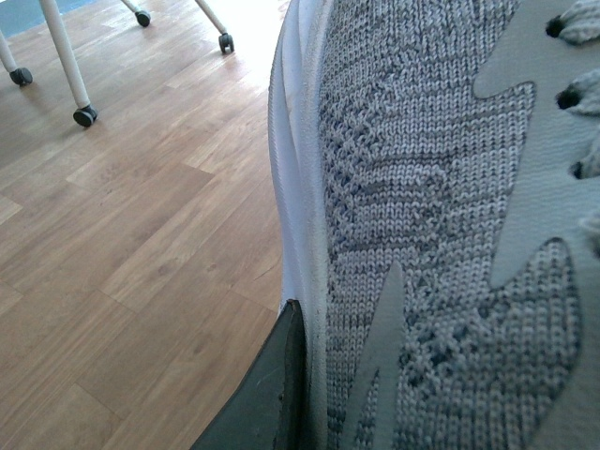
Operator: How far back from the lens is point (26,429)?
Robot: 547 millimeters.
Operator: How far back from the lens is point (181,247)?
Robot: 722 millimeters.
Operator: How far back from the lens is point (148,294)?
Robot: 665 millimeters.
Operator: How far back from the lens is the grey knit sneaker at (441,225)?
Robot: 70 millimeters.
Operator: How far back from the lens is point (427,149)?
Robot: 75 millimeters.
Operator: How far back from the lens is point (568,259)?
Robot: 58 millimeters.
